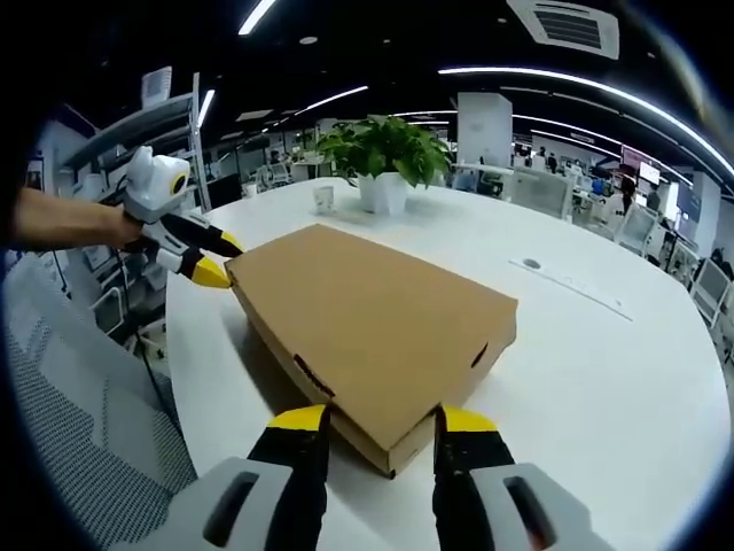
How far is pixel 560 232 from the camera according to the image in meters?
0.604

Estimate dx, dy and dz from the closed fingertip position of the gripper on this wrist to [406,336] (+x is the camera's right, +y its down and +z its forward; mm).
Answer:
(5, -31, 11)

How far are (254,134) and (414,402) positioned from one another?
7.385m

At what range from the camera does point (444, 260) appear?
1.430ft

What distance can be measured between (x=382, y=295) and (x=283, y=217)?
711 millimetres

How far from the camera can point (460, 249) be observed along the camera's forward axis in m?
0.473

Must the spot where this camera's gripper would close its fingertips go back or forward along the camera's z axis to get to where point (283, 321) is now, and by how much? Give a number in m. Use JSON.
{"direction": "forward", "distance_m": 0.025}

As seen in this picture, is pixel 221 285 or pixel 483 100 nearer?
pixel 221 285

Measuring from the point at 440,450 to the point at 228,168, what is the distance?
23.761ft

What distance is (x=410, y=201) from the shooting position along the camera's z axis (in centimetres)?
83.3

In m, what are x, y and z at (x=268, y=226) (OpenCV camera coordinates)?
(-0.342, -0.213, 0.685)

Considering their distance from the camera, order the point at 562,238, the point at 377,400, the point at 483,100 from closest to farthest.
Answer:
the point at 377,400 < the point at 562,238 < the point at 483,100

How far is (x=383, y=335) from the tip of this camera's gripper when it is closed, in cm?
3.5

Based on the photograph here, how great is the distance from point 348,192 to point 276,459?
1126mm

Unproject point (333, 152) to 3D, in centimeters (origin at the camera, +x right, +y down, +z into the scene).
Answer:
(-12.7, -40.5, 59.5)

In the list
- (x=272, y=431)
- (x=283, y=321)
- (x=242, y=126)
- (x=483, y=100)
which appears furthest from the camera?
(x=242, y=126)

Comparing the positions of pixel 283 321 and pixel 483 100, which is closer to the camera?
pixel 283 321

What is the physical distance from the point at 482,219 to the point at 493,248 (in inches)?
8.71

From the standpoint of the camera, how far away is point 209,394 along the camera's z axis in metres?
0.204

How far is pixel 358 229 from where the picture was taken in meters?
0.593

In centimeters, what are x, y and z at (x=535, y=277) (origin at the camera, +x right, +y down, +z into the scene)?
(28.8, -3.2, 37.7)

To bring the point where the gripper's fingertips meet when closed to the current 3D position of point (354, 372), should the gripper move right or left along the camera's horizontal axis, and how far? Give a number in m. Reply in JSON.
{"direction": "left", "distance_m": 0.023}

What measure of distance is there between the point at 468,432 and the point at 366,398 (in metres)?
0.049

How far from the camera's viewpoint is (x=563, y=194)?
4.069 feet

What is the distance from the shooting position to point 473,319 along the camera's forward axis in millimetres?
149

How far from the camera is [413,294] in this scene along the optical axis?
0.566 ft

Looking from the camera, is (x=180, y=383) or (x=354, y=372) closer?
(x=354, y=372)
